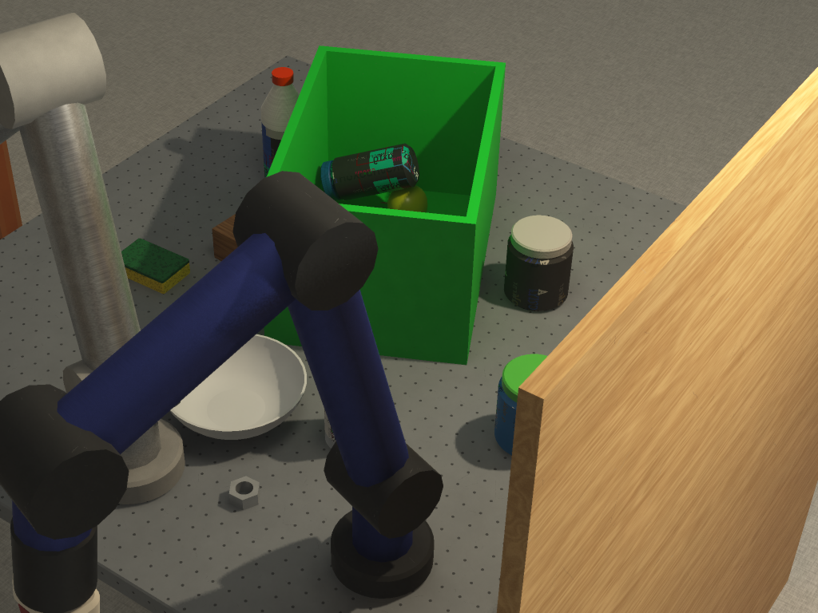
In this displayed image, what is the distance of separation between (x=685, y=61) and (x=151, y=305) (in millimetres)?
2227

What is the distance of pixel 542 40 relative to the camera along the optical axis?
376.4cm

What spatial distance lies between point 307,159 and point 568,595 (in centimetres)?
85.9

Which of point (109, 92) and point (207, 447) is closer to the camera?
point (207, 447)

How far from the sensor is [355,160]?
1.937 m

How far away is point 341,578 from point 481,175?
0.525m

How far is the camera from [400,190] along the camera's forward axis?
6.423ft

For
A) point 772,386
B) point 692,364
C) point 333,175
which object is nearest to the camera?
point 692,364

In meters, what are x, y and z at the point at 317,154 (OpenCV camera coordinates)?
(-0.127, -0.212, 1.957)

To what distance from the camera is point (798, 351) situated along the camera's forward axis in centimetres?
165.5

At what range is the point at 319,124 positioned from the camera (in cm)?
194.4

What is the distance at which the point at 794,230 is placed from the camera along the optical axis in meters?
1.393

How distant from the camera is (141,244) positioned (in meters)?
1.909

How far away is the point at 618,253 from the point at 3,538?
1167 millimetres

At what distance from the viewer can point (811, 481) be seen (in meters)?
2.143

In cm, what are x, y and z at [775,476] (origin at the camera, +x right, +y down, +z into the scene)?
(48.3, 22.5, 185.3)

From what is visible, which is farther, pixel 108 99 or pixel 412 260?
pixel 108 99

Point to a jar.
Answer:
(538, 262)

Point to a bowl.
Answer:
(246, 392)
